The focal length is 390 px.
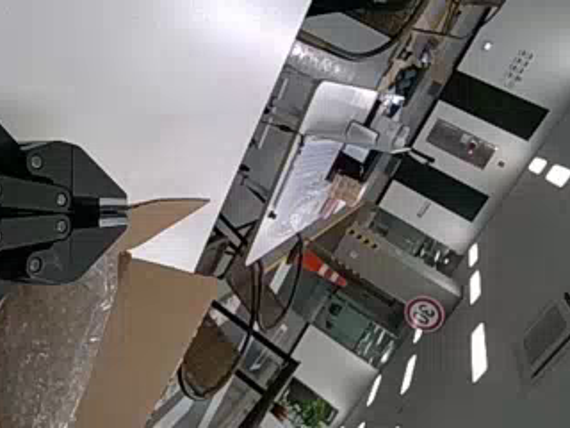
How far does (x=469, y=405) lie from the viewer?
426.6cm

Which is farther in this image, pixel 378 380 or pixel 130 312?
pixel 378 380

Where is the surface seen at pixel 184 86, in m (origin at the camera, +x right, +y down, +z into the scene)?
(-0.099, -0.125, 0.375)

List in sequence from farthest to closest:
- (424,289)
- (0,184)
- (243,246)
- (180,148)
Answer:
1. (424,289)
2. (243,246)
3. (180,148)
4. (0,184)

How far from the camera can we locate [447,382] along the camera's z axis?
5.260 m

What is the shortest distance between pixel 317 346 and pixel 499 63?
290.15 inches

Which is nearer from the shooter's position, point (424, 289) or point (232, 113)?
point (232, 113)

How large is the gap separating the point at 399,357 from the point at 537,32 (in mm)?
7483

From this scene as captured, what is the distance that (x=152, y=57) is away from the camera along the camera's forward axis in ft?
1.065

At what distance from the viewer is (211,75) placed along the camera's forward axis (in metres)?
0.400

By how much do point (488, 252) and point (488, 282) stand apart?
1348mm

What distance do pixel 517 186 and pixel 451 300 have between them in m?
3.092

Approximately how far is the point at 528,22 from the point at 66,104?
10.151 m

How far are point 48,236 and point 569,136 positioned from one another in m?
8.896

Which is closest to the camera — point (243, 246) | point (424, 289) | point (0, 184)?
point (0, 184)

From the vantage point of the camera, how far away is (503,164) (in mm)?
8868

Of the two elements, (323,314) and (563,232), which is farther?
(323,314)

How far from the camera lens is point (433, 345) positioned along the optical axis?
22.984 ft

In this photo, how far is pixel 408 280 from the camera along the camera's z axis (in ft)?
26.329

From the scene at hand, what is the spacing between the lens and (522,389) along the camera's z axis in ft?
11.459

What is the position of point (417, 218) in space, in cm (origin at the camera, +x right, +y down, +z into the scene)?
(337.6, 11.4, 984.5)

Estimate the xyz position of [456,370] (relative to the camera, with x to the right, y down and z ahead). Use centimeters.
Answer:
(236.3, 215.0, 530.0)

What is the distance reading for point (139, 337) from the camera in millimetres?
299
